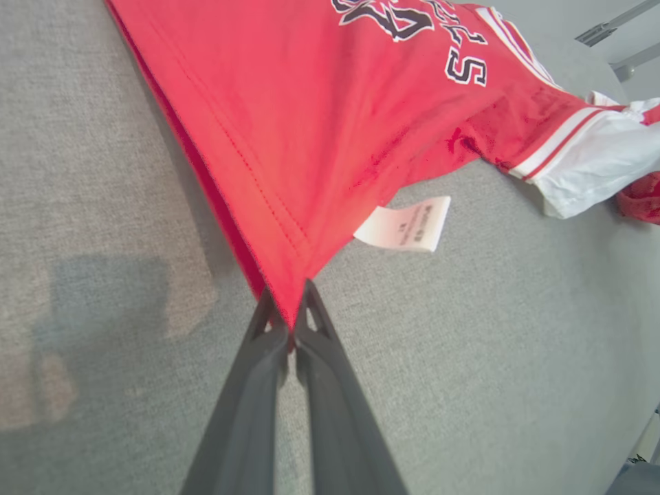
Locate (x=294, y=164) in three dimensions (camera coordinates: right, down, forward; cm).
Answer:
(-1.8, -4.2, 17.1)

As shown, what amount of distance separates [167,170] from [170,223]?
1.01 inches

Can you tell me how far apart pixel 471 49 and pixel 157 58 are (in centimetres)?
24.1

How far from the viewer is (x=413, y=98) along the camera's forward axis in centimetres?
22.5

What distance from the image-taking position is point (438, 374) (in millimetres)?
217

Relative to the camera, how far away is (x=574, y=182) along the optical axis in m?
0.301

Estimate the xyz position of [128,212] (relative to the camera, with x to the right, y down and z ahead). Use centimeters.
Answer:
(-8.7, -1.5, 14.0)

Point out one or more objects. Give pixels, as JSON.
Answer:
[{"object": "small white care label", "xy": [404, 226]}]

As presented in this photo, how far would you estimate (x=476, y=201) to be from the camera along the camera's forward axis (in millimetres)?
274

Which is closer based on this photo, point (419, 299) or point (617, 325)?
point (419, 299)

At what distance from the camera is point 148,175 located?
0.147 m

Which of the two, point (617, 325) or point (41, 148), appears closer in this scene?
point (41, 148)

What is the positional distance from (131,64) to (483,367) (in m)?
0.279

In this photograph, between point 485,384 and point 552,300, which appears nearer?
point 485,384

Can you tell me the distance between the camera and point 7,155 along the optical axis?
0.393ft

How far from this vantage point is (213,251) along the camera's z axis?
0.156 m

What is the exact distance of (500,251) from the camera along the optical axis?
0.278 meters
